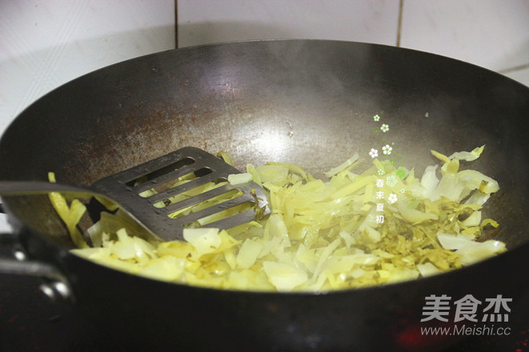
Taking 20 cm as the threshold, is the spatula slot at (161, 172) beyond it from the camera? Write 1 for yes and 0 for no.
1
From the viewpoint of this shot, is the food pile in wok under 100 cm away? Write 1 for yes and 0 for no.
1
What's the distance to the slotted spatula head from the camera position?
49.9 cm.
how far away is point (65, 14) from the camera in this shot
49.3 cm.
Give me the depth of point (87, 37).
50.7 cm.
